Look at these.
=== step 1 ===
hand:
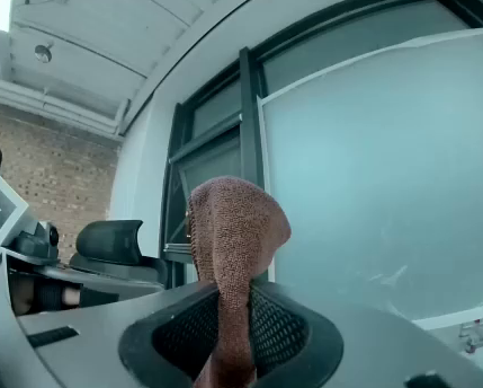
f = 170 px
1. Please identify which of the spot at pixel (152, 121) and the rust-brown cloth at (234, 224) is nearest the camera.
The rust-brown cloth at (234, 224).
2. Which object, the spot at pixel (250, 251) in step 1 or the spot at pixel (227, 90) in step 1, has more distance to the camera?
The spot at pixel (227, 90) in step 1.
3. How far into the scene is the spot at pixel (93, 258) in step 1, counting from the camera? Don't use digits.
Forty-eight centimetres.
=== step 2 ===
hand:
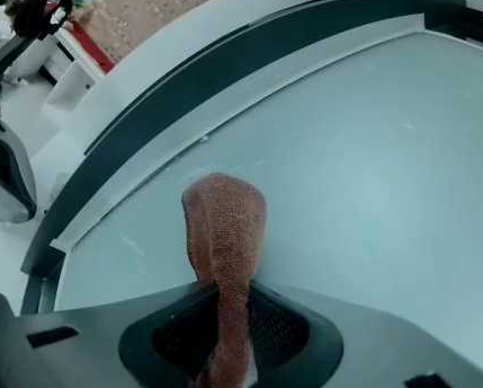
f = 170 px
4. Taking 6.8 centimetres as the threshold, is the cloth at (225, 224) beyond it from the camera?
Yes.
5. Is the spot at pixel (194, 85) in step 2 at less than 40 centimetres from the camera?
Yes.
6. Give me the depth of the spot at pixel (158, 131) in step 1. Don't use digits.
One hundred forty-six centimetres.
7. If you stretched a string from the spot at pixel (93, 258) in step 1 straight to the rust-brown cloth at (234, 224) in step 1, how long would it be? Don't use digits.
Seventy centimetres.
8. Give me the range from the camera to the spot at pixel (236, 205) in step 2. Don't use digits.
Eleven centimetres.
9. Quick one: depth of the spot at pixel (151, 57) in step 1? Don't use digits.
One hundred thirty centimetres.
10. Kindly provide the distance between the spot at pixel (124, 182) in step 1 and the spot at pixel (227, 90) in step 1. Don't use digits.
One hundred thirty-four centimetres.
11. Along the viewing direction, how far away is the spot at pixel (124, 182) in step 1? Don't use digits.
One hundred forty-nine centimetres.
